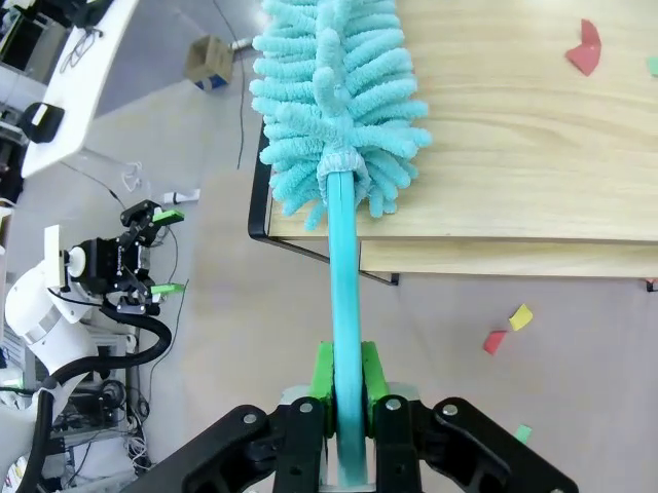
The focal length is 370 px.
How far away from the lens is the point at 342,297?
0.126 metres

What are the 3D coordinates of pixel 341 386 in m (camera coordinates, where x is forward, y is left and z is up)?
(0.119, -0.008, -0.043)

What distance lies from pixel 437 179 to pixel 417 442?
0.138m

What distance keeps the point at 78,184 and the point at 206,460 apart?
1.497 metres

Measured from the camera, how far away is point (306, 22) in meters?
0.130

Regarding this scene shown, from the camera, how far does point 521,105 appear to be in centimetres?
17.6

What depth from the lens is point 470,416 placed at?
95 mm

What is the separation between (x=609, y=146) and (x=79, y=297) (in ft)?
2.102

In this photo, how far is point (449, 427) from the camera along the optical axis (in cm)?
9.4

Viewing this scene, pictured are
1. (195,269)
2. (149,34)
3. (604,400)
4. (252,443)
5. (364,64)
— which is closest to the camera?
(252,443)

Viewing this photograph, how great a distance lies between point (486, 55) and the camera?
183 millimetres

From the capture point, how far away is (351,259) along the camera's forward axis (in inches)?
5.02

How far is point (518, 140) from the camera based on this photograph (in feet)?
0.577

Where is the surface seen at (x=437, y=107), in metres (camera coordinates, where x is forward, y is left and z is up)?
(0.195, -0.068, 0.085)

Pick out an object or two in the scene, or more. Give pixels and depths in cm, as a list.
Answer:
- teal microfibre duster (339, 113): 12.8 cm
- red scrap (584, 49): 15.5 cm

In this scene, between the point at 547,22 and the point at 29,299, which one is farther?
the point at 29,299

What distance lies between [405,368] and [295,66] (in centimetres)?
46.7

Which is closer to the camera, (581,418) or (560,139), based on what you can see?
(560,139)
